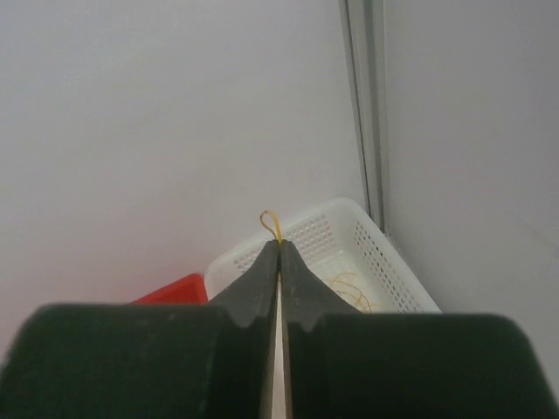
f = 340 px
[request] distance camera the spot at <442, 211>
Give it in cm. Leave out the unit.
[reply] 38.7
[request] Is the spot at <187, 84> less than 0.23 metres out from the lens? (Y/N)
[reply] N
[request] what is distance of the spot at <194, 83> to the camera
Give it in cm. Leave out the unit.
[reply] 34.4
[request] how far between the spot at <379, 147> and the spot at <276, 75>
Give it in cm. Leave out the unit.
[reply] 18.5
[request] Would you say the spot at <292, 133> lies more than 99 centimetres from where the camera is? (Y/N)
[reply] N
